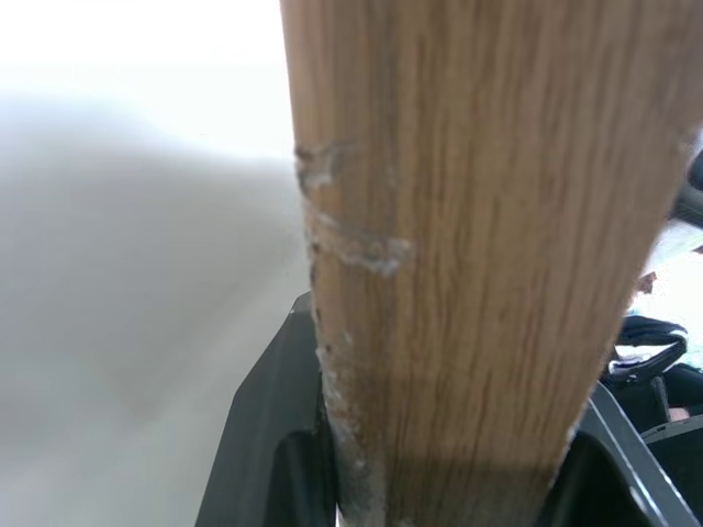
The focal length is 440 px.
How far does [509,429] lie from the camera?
2.21 inches

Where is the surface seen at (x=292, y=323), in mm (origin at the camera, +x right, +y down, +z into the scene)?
(-10, 10, 75)

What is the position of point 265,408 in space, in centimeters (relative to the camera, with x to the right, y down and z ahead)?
(-1.2, 2.1, 6.2)

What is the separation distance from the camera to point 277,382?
0.066 meters

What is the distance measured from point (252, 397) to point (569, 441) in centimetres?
4.5

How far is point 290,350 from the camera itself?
70 mm

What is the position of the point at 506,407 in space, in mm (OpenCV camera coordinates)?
(20, 18, 55)

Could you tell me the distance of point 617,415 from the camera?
65 mm

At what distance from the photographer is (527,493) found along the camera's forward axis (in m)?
0.061

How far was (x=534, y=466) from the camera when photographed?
0.059 meters

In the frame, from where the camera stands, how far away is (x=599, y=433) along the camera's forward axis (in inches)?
2.39

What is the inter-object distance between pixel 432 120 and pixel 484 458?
1.74 inches

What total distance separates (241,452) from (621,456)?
52mm

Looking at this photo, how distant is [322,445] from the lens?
61 millimetres

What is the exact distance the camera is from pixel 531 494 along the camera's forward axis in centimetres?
6.1
